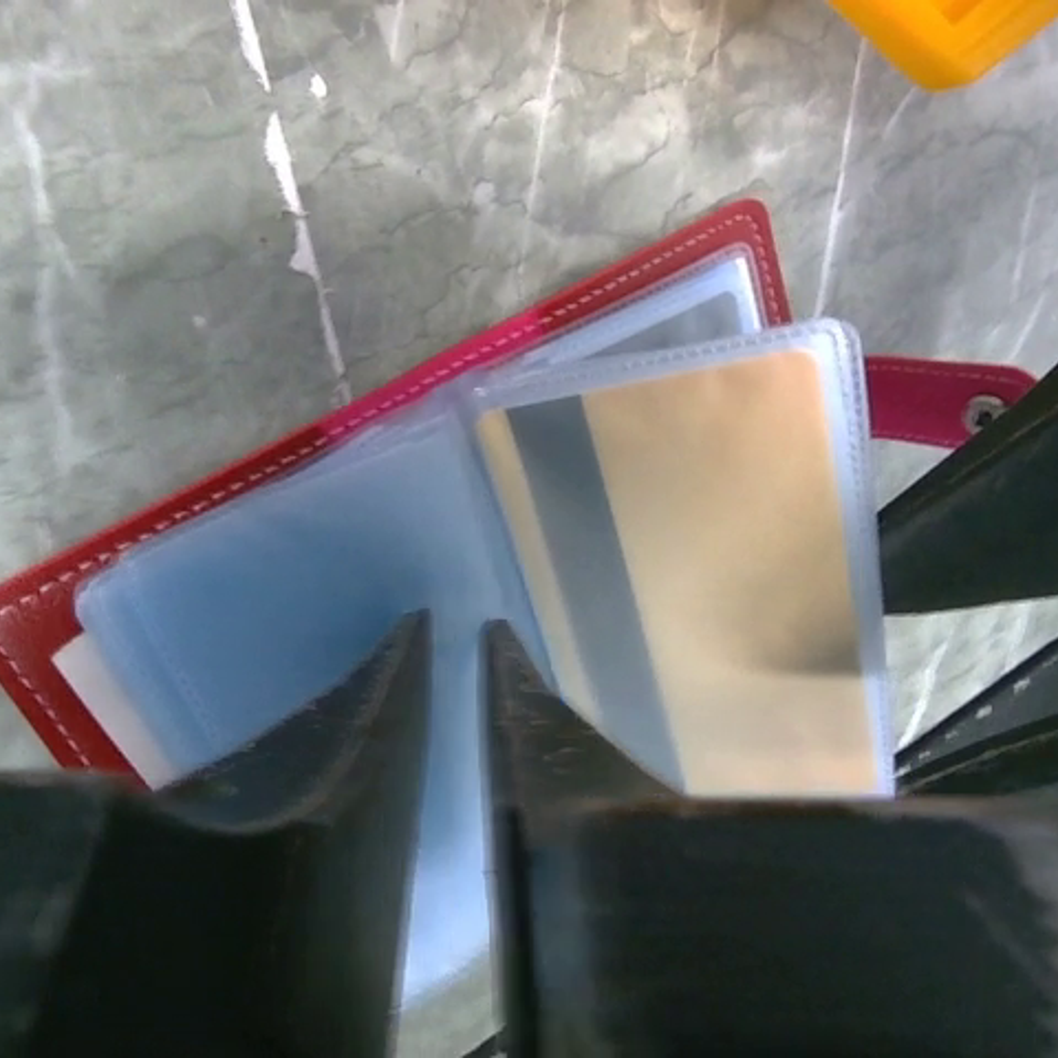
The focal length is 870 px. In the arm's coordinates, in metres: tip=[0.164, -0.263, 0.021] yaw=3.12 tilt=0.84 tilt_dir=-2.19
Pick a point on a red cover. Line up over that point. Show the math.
Red cover: pixel (20, 618)
Going straight down, the gripper lands at: (440, 630)
Error right in the picture ≈ -0.064 m
Error up in the picture ≈ 0.011 m
Picture right, in the arm's axes = (cos(yaw), sin(yaw)) = (cos(3.12), sin(3.12)) = (-1.000, 0.022)
Picture up, in the arm's axes = (-sin(yaw), cos(yaw)) = (-0.022, -1.000)
Move = error right * picture right + error up * picture up = -0.064 * (-1.000, 0.022) + 0.011 * (-0.022, -1.000) = (0.064, -0.012) m
Goal = tip + move = (0.164, -0.263) + (0.064, -0.012) = (0.228, -0.275) m
Length of the move = sqrt(0.064^2 + (-0.012)^2) = 0.065 m
Lined up before moving (within 0.02 m)? 0.065 >= 0.02, so no
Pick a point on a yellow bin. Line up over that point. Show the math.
Yellow bin: pixel (942, 42)
Going straight down, the gripper lands at: (440, 630)
Error right in the picture ≈ 0.080 m
Error up in the picture ≈ 0.101 m
Picture right, in the arm's axes = (cos(yaw), sin(yaw)) = (cos(3.12), sin(3.12)) = (-1.000, 0.022)
Picture up, in the arm's axes = (-sin(yaw), cos(yaw)) = (-0.022, -1.000)
Move = error right * picture right + error up * picture up = 0.080 * (-1.000, 0.022) + 0.101 * (-0.022, -1.000) = (-0.082, -0.099) m
Goal = tip + move = (0.164, -0.263) + (-0.082, -0.099) = (0.082, -0.362) m
Length of the move = sqrt((-0.082)^2 + (-0.099)^2) = 0.129 m
Lined up before moving (within 0.02 m)? 0.129 >= 0.02, so no
